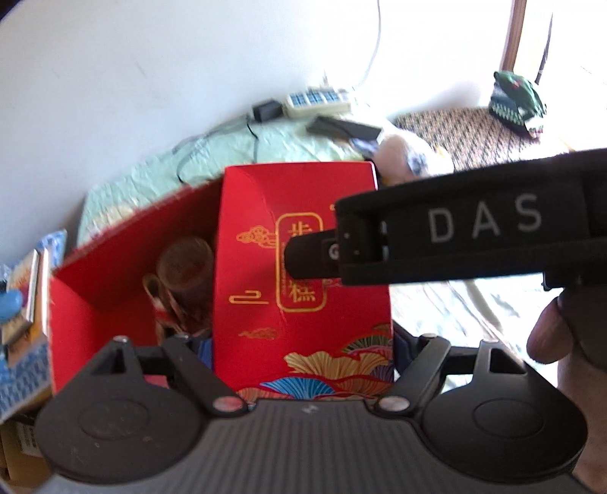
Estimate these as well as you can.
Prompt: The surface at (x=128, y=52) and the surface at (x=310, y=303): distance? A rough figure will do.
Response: Roughly 65 cm

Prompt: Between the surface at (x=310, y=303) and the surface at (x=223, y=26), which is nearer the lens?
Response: The surface at (x=310, y=303)

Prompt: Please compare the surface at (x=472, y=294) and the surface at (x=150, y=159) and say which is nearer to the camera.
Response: The surface at (x=472, y=294)

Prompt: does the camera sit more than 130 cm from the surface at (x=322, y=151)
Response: No

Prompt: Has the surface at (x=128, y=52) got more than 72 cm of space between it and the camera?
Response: No

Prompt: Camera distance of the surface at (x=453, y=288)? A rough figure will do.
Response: Roughly 37 cm

